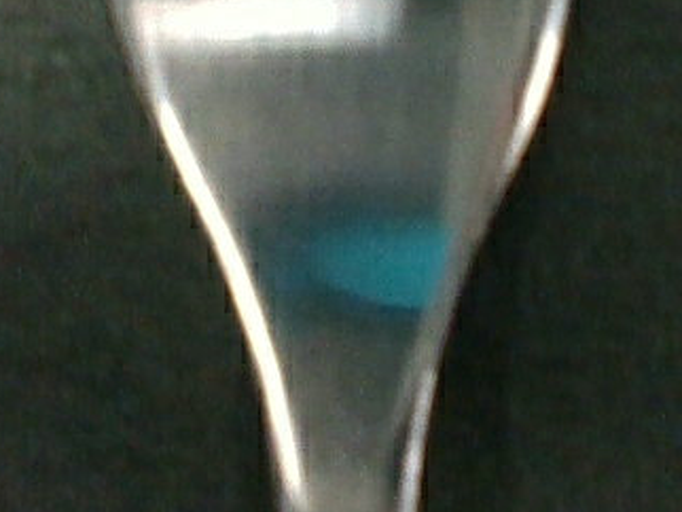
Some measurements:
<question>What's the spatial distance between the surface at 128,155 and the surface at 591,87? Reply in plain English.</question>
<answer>The distance is about 0.026 m.</answer>
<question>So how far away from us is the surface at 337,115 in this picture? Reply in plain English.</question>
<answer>The depth is 0.070 m.</answer>
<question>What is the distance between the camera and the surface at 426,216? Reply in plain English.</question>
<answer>Depth: 0.070 m.</answer>
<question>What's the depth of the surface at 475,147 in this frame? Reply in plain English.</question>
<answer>I'd say 0.070 m.</answer>
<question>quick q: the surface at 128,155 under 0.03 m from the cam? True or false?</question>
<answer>false</answer>
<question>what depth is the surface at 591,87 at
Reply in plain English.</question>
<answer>Approximately 0.072 m.</answer>
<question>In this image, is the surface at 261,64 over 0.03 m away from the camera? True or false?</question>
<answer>true</answer>
